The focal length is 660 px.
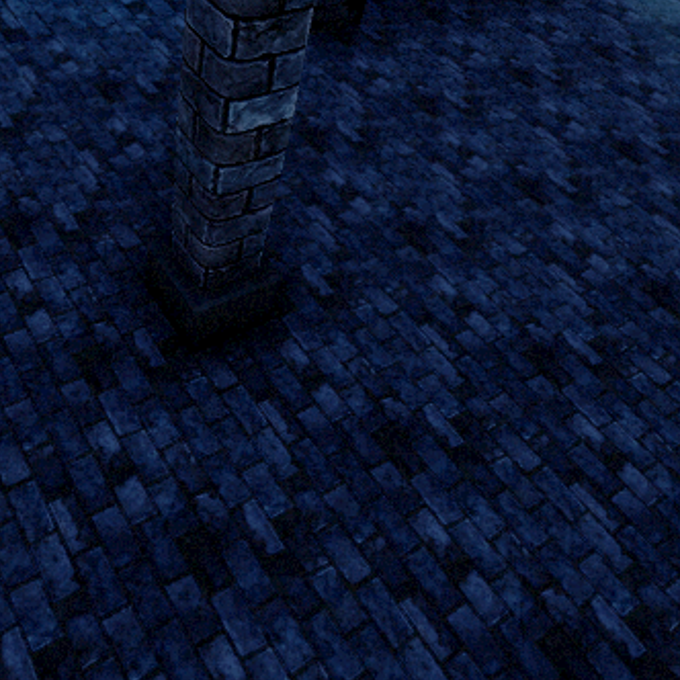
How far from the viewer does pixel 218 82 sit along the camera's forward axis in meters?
3.16

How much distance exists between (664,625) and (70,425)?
12.3ft

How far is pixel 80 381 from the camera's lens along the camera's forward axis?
4202 mm

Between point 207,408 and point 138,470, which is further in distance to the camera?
point 207,408

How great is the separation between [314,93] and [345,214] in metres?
1.88

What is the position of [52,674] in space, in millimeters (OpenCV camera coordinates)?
(-1478, 1714, 3166)

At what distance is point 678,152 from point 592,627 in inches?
217

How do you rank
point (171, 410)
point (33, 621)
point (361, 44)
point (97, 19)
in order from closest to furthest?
point (33, 621), point (171, 410), point (97, 19), point (361, 44)

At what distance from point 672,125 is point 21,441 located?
7.61m

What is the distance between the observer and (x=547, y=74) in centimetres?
821

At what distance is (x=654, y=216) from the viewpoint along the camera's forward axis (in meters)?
6.86

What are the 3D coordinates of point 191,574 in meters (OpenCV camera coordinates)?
(-0.86, 1.33, 3.66)

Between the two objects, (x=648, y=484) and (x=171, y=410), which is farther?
(x=648, y=484)

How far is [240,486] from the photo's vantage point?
406 centimetres

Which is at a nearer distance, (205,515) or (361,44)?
(205,515)

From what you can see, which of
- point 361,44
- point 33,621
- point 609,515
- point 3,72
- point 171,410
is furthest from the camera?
point 361,44

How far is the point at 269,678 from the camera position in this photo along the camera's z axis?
346 cm

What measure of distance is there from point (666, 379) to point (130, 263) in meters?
4.21

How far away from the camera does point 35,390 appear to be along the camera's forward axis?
13.4ft

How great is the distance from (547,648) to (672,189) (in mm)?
5030

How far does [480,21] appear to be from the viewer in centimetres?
875

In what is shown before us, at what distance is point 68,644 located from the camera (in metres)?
3.27

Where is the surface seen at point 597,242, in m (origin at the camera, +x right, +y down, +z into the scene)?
(2.23, -0.88, 6.41)
